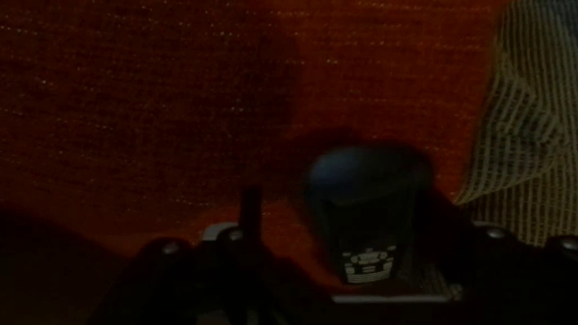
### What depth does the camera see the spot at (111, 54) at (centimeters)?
21.9 cm

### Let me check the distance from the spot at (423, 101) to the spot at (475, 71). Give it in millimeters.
32 mm

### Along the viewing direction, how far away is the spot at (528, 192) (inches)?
11.9 in

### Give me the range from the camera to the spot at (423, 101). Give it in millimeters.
225 mm

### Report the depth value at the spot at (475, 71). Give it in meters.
0.226 m

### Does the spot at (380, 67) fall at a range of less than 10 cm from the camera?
no

